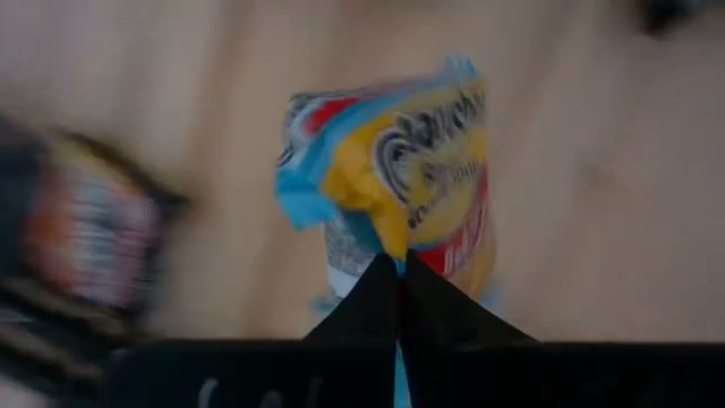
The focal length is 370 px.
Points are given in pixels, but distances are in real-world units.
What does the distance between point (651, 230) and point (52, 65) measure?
0.471 metres

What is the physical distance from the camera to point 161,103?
284mm

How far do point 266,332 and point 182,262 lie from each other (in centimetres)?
9.1

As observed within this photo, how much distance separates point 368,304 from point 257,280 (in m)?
0.248

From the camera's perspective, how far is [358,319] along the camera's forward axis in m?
0.066

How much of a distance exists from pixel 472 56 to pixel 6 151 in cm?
35.5

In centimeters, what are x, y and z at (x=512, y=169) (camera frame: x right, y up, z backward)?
(10.4, 2.8, -26.0)

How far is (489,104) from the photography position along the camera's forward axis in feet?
0.835

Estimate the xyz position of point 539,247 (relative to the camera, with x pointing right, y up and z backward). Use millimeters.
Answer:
(127, -29, -267)

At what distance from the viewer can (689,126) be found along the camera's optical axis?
0.241 m

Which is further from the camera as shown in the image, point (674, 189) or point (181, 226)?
point (181, 226)

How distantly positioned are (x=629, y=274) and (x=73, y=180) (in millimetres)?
410

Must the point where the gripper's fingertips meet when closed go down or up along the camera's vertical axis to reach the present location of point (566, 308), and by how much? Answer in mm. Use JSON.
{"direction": "down", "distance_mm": 56}

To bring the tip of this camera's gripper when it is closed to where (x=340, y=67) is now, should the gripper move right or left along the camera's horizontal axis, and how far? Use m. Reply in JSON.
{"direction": "left", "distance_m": 0.028}

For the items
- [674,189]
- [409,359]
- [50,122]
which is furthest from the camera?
[50,122]

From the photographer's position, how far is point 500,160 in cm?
26.0

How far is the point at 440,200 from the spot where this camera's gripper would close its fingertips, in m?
0.026

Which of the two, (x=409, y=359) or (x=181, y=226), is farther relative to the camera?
(x=181, y=226)

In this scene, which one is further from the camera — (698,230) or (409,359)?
(698,230)

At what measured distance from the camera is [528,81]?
249 millimetres

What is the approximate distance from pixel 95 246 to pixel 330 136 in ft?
0.864

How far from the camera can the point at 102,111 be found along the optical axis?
291 mm

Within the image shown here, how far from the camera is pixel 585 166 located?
254mm

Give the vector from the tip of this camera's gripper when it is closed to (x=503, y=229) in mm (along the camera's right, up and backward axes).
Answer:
(91, 4, -159)

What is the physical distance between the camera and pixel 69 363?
31.2 cm

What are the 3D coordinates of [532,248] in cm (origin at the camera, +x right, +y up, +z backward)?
(12.3, -3.0, -26.8)

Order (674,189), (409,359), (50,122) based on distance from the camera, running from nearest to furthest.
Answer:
(409,359) → (674,189) → (50,122)
